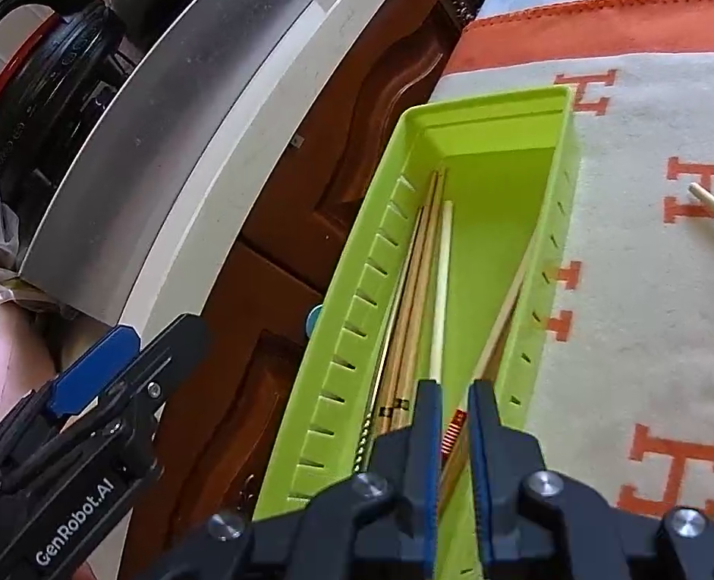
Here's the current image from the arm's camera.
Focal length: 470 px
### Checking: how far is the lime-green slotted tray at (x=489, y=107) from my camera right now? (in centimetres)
25.8 centimetres

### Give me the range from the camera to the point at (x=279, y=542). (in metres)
0.074 metres

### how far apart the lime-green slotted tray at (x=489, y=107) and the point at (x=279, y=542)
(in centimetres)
25.9 centimetres

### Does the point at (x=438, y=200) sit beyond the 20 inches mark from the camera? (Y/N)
N

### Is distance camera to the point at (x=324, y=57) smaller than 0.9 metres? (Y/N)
Y

